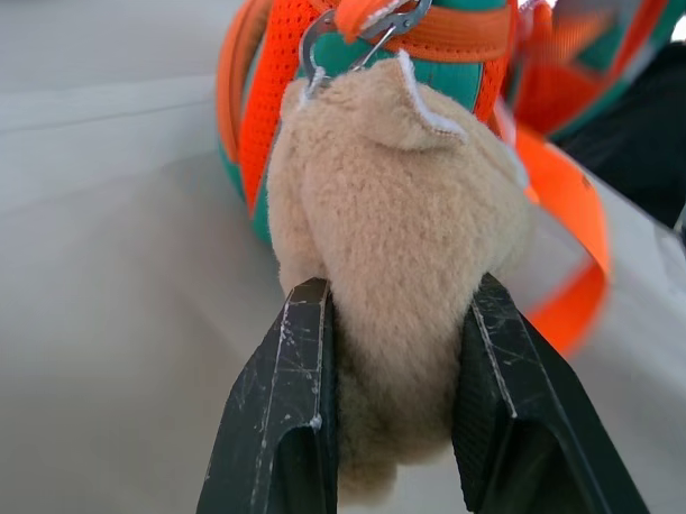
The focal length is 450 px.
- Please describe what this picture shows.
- A black two-fingered gripper is holding a beige plush toy beside an orange and teal item with an orange strap, above a pale surface.
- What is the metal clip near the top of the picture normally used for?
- It is normally used to attach one item to another, such as hanging an object from a bag or strap.
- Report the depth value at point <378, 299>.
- 7.4 centimeters
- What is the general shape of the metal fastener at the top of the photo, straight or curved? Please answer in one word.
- Curved
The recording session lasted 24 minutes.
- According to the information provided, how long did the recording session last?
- It lasted 24 minutes.
